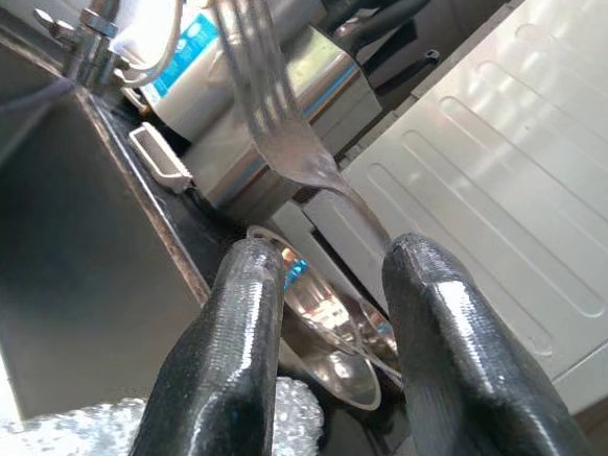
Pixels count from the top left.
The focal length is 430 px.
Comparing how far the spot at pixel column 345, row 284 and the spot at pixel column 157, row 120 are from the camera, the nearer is the spot at pixel column 157, row 120.
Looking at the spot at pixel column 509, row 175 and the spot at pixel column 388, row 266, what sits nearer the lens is the spot at pixel column 388, row 266.
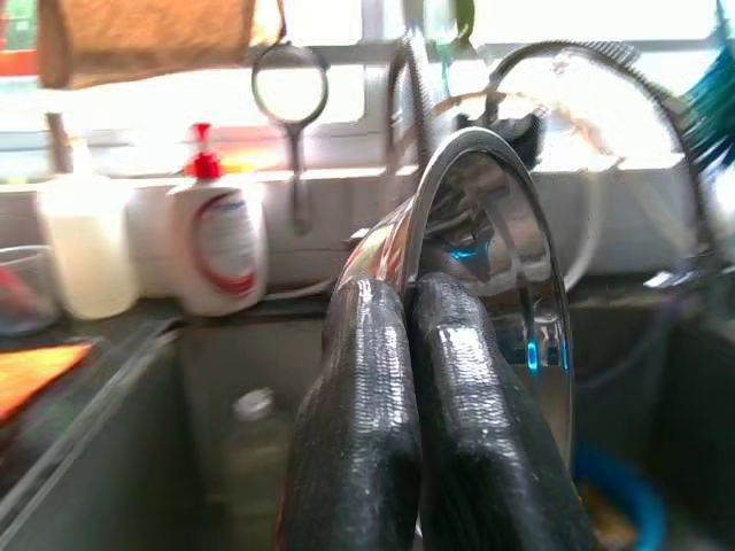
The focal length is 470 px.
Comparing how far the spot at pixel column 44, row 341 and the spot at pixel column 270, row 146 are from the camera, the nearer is the spot at pixel column 44, row 341.
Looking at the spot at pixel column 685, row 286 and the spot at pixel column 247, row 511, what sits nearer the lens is the spot at pixel column 685, row 286.
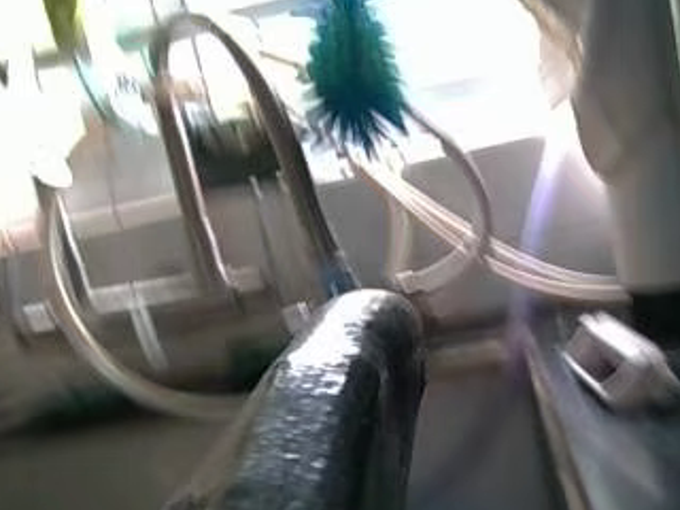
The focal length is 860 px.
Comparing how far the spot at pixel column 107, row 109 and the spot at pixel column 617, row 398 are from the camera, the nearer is the spot at pixel column 617, row 398.
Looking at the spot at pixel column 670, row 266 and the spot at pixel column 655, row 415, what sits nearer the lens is the spot at pixel column 655, row 415.
